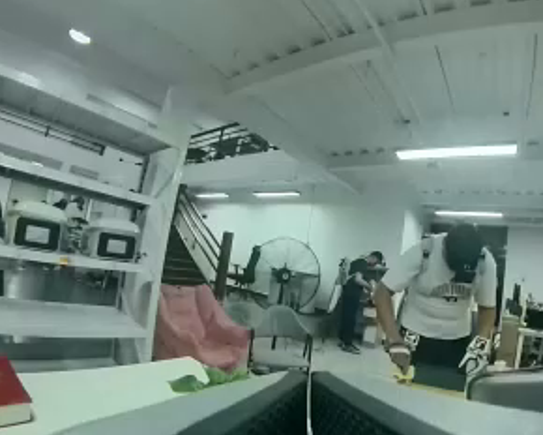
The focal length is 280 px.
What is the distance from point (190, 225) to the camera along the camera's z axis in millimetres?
6230

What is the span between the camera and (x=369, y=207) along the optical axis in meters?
4.839

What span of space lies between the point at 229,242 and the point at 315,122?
2860 mm

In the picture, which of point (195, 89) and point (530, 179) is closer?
point (195, 89)

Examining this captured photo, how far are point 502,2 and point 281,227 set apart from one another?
197.97 inches

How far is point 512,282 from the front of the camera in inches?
158.31

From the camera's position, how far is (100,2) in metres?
1.824

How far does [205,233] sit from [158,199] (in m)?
4.301

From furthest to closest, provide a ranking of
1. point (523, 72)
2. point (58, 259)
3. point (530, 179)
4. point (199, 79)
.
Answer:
point (530, 179) → point (199, 79) → point (523, 72) → point (58, 259)

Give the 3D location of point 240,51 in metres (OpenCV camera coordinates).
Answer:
(-0.302, -1.489, 2.380)

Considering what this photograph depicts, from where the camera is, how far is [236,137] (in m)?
6.426

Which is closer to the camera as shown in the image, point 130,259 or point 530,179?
point 130,259

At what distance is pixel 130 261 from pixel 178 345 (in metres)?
0.684

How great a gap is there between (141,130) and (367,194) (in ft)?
13.426

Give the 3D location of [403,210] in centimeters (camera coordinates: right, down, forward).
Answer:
(222.9, -13.1, 447.4)

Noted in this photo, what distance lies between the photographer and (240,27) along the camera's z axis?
207.9 centimetres

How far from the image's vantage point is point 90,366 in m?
1.866

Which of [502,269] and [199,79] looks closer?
[199,79]

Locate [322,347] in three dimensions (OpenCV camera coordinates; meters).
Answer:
(0.717, 1.886, 3.788)

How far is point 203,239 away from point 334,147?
3.492 metres

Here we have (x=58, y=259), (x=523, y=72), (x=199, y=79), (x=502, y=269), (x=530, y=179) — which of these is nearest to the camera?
(x=58, y=259)

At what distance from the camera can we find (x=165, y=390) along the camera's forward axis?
29.58 inches

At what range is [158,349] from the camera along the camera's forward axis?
2.002 m
